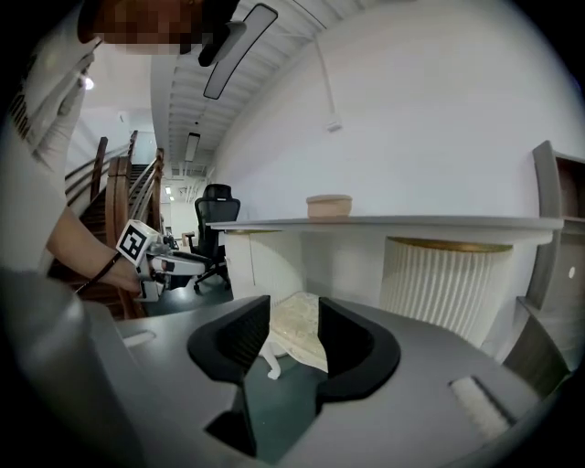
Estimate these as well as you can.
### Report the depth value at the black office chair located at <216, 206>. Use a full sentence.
From the viewpoint of this photo, the black office chair located at <216, 206> is 1.41 metres away.

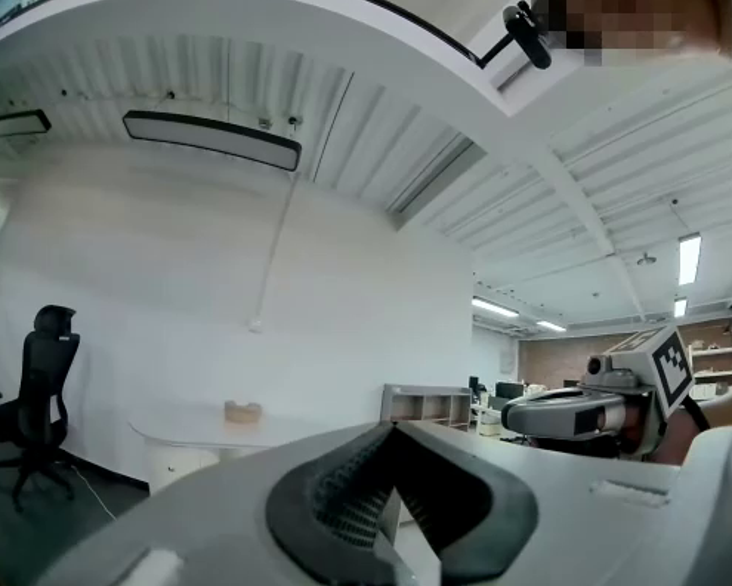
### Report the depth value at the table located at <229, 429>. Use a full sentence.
From the viewpoint of this photo, the table located at <229, 429> is 1.06 metres away.

